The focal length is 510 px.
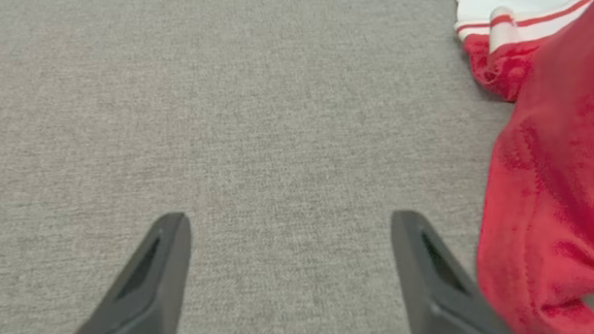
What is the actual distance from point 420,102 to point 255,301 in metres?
0.117

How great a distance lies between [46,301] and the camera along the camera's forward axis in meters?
0.148

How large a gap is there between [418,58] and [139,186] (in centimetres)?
14.5

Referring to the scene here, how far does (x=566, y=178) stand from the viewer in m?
0.146

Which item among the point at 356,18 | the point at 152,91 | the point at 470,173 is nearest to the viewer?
the point at 470,173

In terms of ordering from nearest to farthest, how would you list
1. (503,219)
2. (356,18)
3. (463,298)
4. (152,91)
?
(463,298) < (503,219) < (152,91) < (356,18)

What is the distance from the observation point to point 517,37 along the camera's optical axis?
215 millimetres

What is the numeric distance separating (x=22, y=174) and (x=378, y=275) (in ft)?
0.440

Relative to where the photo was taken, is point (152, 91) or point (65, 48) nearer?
point (152, 91)

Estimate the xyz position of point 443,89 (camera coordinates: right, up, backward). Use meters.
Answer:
(0.065, 0.034, -0.224)

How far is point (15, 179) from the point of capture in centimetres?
18.5

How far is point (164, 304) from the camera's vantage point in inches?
3.22

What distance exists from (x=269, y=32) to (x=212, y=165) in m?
0.108

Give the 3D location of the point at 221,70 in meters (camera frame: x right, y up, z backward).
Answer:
(-0.035, 0.045, -0.238)

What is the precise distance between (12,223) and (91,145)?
0.043m

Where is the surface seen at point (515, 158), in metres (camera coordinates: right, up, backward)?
(0.076, 0.003, -0.174)

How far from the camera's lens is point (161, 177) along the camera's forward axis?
0.184 metres

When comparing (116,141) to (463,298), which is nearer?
(463,298)

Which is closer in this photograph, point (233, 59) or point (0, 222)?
point (0, 222)

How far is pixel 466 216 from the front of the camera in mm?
169

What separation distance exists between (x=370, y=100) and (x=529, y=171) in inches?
3.00

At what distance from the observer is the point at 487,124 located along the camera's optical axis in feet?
0.674

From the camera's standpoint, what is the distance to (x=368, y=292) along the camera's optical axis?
0.150 metres
